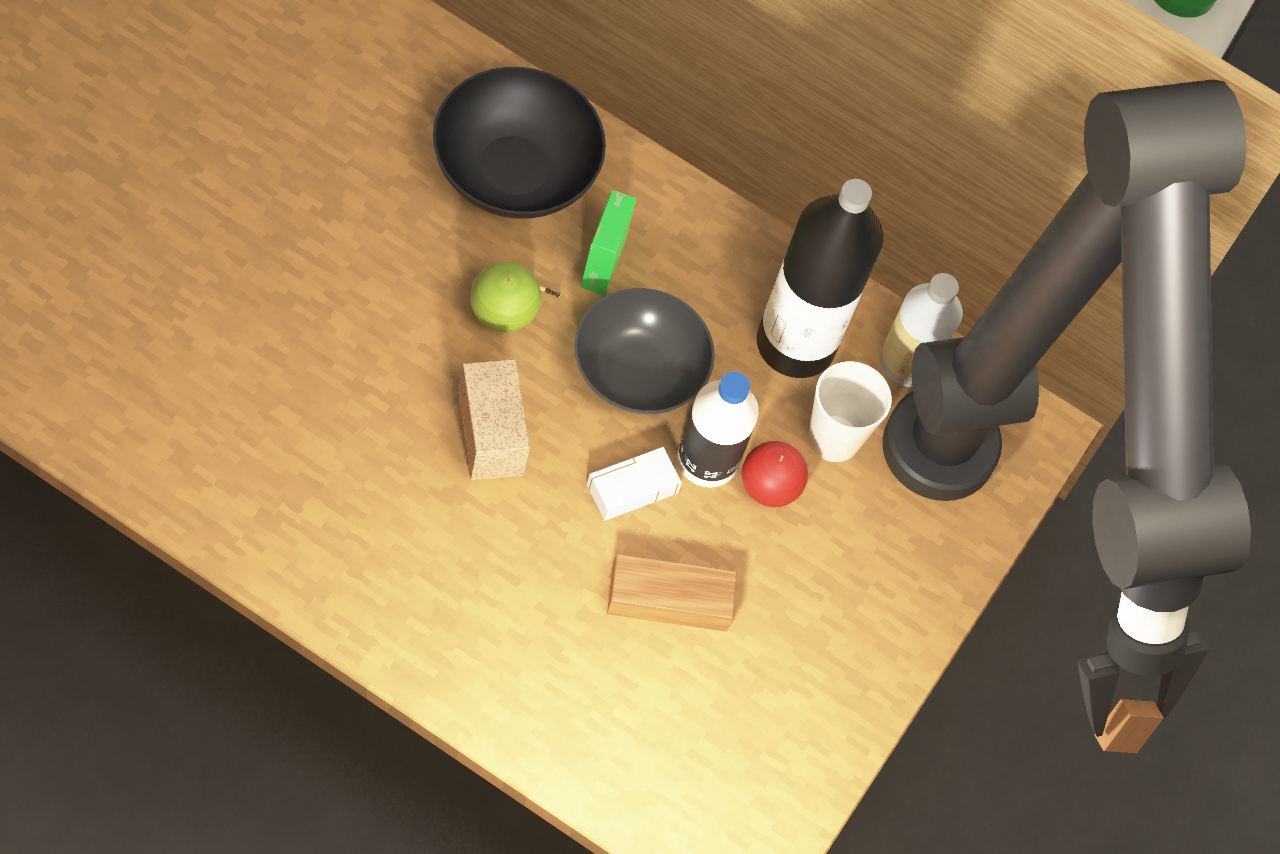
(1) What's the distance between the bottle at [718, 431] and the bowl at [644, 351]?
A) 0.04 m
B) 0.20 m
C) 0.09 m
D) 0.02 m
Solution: B)
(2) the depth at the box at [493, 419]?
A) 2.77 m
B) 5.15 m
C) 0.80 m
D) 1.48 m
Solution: A)
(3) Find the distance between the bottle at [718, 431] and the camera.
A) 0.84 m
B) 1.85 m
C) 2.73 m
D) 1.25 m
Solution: C)
